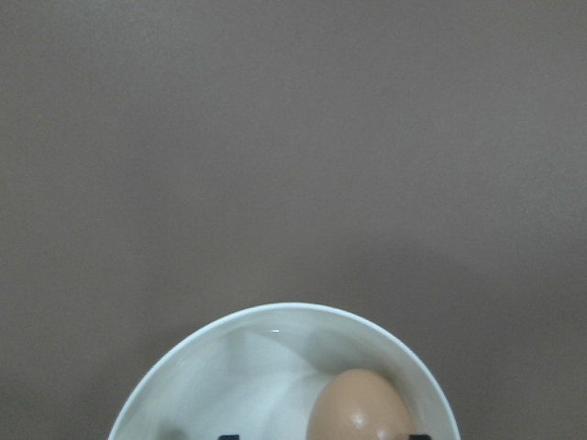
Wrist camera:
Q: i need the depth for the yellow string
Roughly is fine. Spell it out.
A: yellow string not visible
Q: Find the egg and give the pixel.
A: (357,408)
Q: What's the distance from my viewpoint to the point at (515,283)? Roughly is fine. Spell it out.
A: twenty-one centimetres
